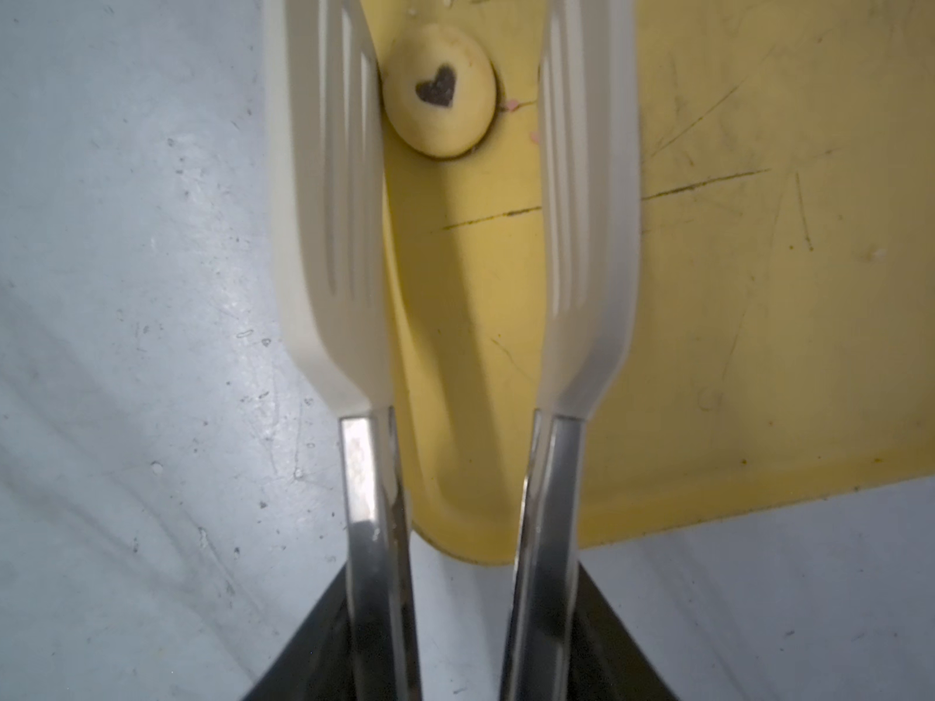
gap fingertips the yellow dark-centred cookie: 118 mm
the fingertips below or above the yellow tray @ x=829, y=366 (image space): below
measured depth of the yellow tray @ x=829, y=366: 138 mm
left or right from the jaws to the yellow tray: right
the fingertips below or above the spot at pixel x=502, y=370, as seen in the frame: below
